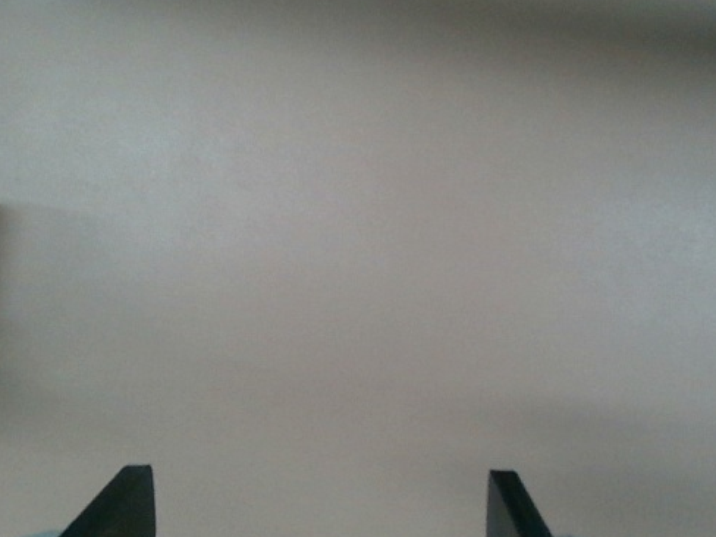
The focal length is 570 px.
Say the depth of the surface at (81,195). ~58.1 cm
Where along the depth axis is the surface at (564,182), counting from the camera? ~56.1 cm
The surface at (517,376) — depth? ~56.2 cm
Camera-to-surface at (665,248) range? ~55.7 cm
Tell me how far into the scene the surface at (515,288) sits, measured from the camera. ~56.3 cm
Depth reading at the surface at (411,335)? ~56.7 cm
